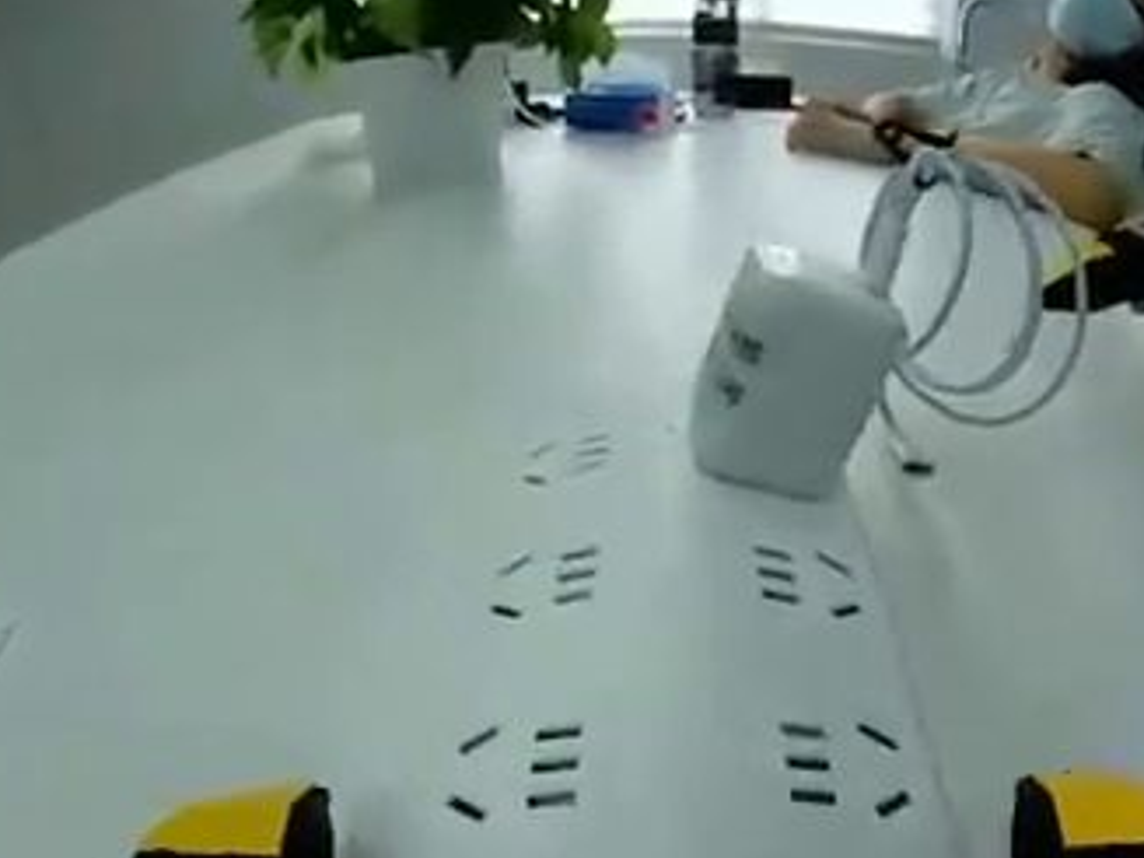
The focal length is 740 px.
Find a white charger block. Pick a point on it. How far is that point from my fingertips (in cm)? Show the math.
Where the fingertips would meet: at (639, 734), depth ≈ 12.4 cm
White charger block: at (806, 341), depth ≈ 15.5 cm
Forward = object depth − fingertip depth = 15.5 − 12.4 = 3.1 cm
Right of the fingertips ≈ 3.5 cm
Down from the fingertips ≈ -7.3 cm
Straight-line distance = √(forward² + right² + down²) = √(3.1² + 3.5² + (-7.3)²) = 8.7 cm
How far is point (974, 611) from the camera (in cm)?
17.7
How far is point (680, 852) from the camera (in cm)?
9.5
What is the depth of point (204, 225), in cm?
55.1
